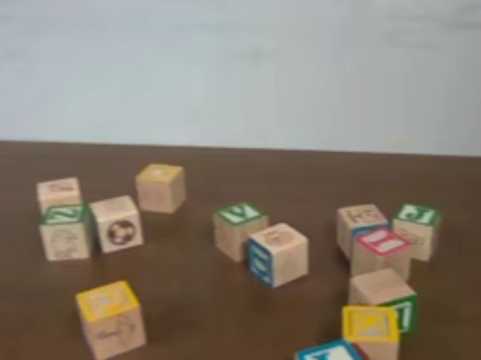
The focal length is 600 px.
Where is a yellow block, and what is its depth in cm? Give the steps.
Location: (108, 298)
Edge pixels: (82, 309), (132, 293)
Span in pixels = √((132 - 82)² + (309 - 293)²) = 52 px
Real span ≈ 3.0 cm
Distance = focal length · real span / span in pixels = 600 · 3.0 / 52 = 34.6 cm
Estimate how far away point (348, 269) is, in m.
0.431
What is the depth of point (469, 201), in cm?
52.6
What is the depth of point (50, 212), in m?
0.440
